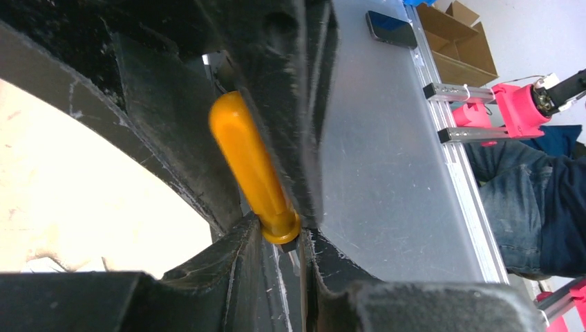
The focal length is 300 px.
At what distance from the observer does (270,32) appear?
64 mm

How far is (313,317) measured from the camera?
0.100 feet

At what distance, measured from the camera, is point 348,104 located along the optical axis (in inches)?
22.34

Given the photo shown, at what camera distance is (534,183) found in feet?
2.993

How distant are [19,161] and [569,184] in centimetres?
123.2

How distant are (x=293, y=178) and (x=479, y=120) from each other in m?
0.855

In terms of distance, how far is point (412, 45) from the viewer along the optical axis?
2.403ft

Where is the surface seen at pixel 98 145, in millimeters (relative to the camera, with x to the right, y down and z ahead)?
(-235, -27, 346)

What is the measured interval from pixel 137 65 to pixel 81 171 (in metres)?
0.315

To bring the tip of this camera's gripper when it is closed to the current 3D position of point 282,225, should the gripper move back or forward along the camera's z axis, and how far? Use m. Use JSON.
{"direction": "back", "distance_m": 0.025}

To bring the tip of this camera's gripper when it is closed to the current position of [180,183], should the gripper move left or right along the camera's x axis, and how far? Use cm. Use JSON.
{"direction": "left", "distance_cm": 3.1}

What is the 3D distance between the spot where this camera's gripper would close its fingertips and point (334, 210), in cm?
33.8

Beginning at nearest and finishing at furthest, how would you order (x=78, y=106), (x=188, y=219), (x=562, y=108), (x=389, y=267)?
(x=78, y=106) → (x=188, y=219) → (x=389, y=267) → (x=562, y=108)

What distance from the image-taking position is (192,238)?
1.196ft

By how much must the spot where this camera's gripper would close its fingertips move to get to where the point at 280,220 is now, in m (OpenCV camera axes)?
(0.001, -0.003, -0.028)

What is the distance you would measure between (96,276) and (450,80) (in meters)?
1.724

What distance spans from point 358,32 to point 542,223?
0.770 m

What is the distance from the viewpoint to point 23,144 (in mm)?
313

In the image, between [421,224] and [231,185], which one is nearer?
[231,185]

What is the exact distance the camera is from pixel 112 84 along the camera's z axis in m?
0.078

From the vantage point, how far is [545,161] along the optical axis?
37.26 inches

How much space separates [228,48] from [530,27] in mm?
2514

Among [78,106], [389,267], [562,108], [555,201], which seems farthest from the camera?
[555,201]

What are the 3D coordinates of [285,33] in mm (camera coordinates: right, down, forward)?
(-3, -29, 64)

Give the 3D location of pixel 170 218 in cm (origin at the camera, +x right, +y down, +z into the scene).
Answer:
(-15.5, 6.1, 35.9)

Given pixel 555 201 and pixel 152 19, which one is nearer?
pixel 152 19

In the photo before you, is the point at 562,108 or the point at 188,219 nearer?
the point at 188,219
